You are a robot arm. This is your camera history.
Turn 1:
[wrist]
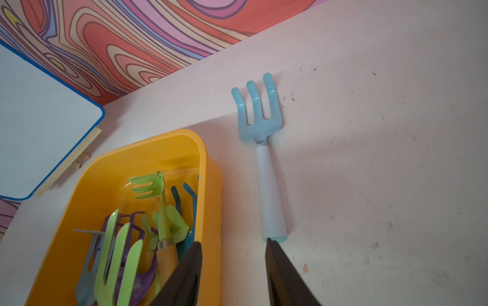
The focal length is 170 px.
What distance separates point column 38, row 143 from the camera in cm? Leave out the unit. 36.9
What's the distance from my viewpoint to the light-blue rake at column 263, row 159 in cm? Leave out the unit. 21.1
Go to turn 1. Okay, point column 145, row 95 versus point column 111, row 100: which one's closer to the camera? point column 145, row 95
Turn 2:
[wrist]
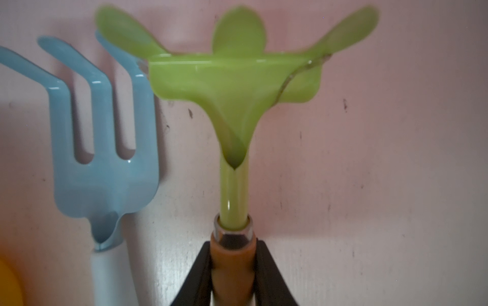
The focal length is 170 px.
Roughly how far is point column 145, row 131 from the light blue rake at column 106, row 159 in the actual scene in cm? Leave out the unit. 2.8
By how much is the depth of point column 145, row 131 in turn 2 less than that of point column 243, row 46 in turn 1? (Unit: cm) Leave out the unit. 26.4
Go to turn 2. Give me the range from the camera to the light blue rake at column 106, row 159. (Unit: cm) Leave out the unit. 10.0
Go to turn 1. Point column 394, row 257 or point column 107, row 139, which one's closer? point column 394, row 257
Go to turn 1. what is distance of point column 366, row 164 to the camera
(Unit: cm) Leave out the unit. 17.9
